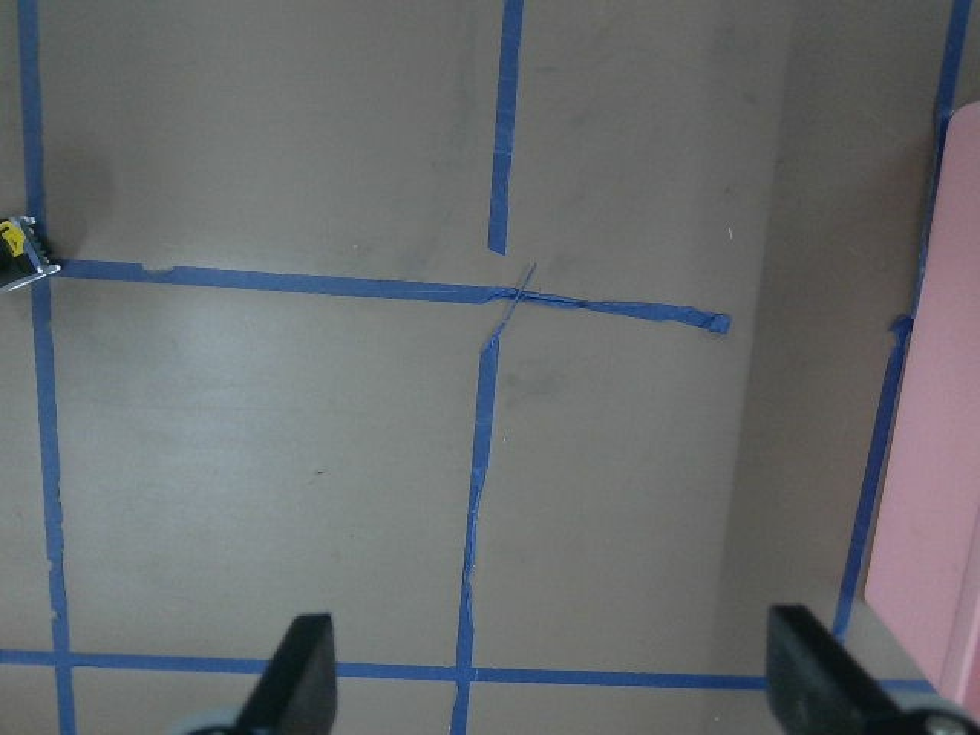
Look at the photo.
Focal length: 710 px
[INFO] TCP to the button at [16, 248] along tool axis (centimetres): 19.2
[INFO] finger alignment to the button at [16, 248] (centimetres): left 24.5, up 9.7
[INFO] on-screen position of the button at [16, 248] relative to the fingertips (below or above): above
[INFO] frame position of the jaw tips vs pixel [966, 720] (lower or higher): higher
